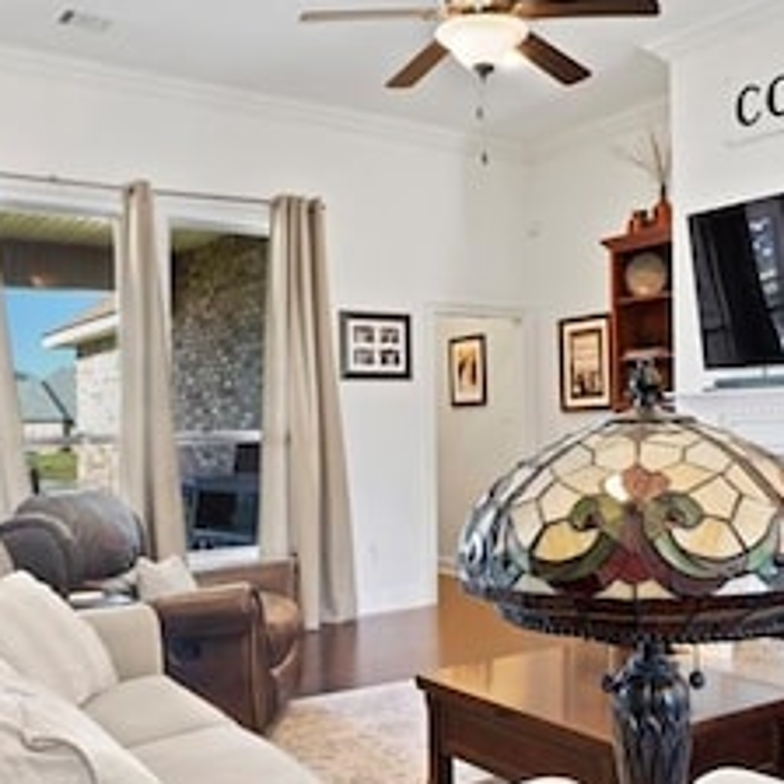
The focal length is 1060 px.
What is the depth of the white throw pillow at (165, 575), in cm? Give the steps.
Edges: (133, 585), (193, 572)
Real span ≈ 22.8 cm
Apparent span = √((193 - 133)² + (585 - 572)²) = 61 px
Distance from the camera = focal length · real span / apparent span = 1060 · 22.8 / 61 = 396.2 cm
